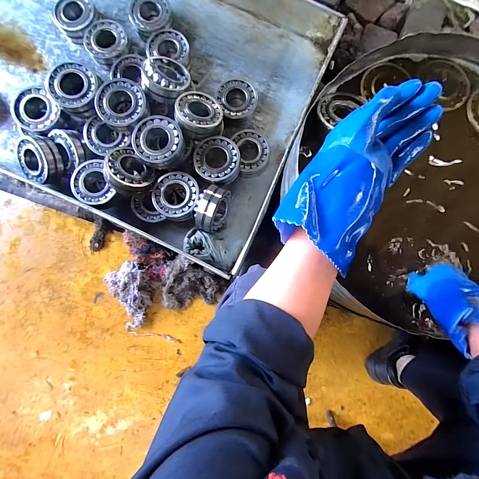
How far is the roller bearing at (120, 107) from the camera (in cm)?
61.3
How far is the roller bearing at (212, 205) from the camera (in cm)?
64.9
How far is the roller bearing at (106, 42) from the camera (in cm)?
69.6
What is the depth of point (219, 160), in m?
0.631
